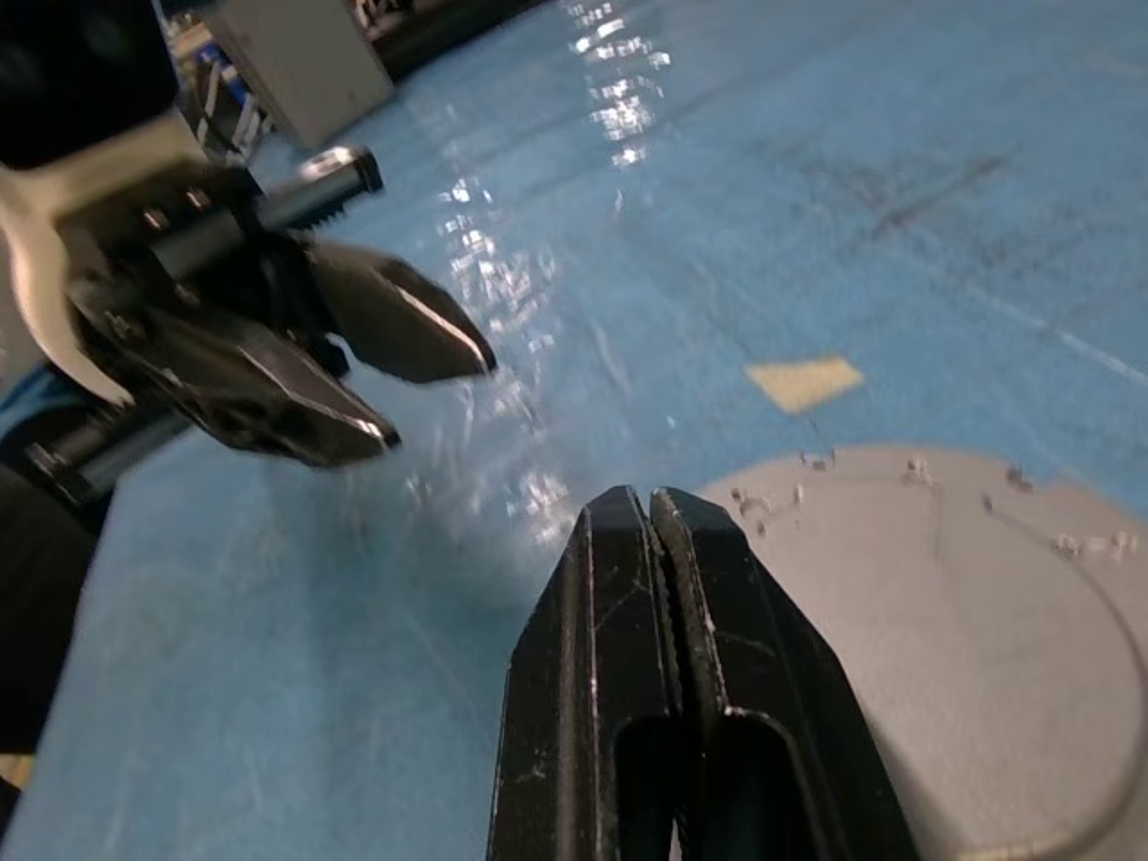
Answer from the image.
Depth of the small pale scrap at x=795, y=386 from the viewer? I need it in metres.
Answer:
0.214 metres
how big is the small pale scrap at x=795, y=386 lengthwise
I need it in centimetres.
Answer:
2.9 centimetres
